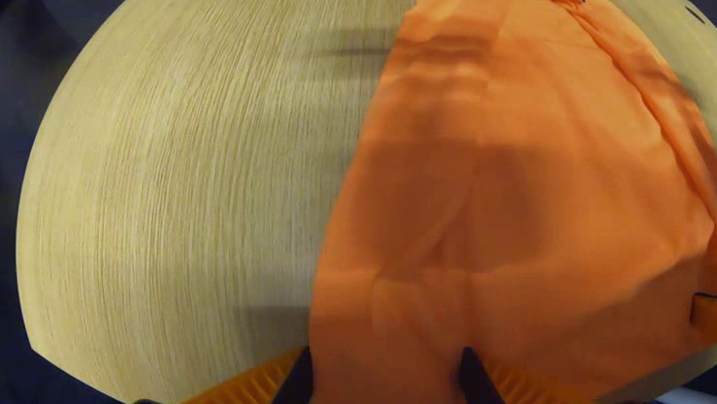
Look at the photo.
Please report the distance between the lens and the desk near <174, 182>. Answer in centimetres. 16 centimetres
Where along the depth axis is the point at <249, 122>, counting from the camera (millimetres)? 159 millimetres
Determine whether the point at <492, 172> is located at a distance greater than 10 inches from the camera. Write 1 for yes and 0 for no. 0
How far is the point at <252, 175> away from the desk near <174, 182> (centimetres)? 5 centimetres
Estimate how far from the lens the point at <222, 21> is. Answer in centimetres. 19 centimetres
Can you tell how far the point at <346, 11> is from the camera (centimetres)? 18 centimetres
